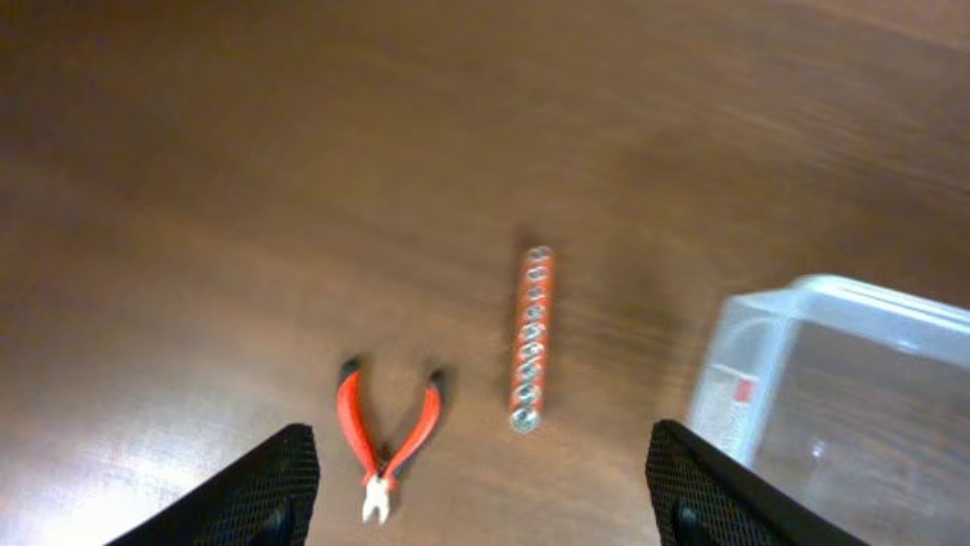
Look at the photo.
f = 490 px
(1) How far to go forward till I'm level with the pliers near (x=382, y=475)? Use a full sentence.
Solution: Looking down the gripper's axis, the fingertips are behind the pliers near (x=382, y=475) by 17 cm.
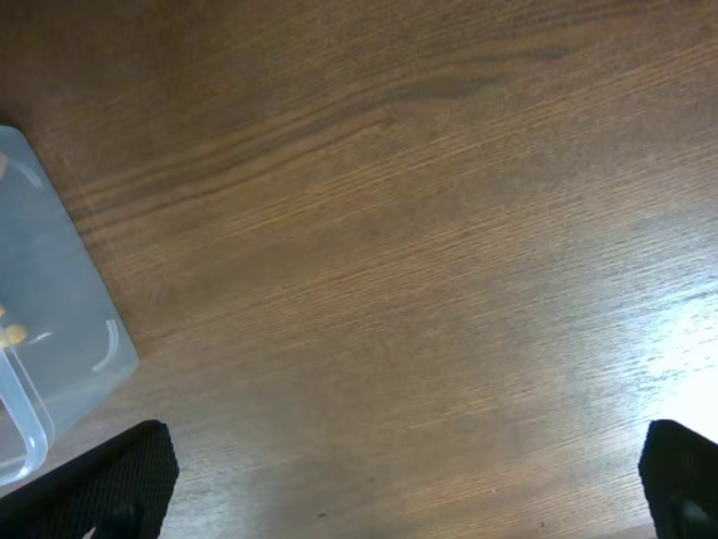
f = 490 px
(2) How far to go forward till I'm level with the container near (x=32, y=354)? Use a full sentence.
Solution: Looking down the gripper's axis, the fingertips are behind the container near (x=32, y=354) by 12 cm.
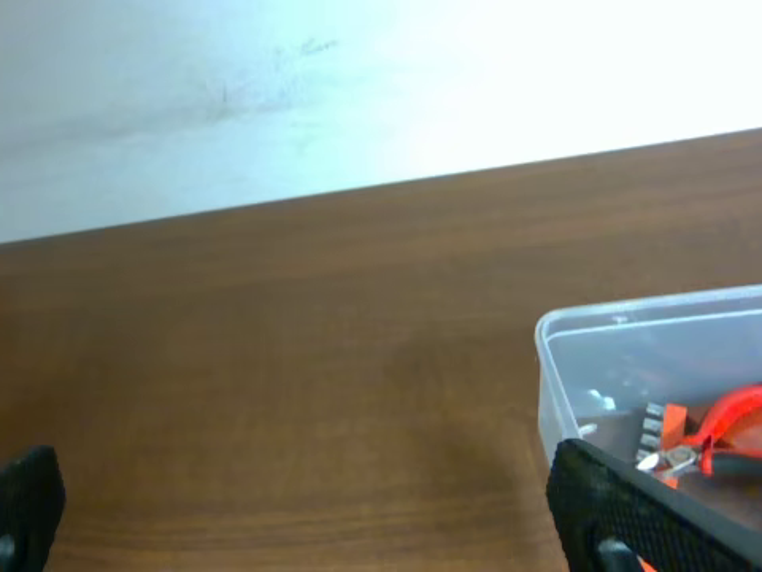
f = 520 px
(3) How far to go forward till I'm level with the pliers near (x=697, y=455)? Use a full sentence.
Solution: Looking down the gripper's axis, the fingertips are behind the pliers near (x=697, y=455) by 15 cm.
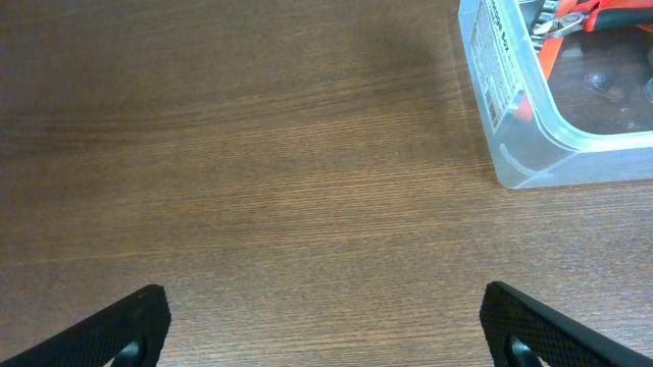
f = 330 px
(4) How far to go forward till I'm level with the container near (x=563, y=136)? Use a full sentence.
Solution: Looking down the gripper's axis, the fingertips are behind the container near (x=563, y=136) by 7 cm.
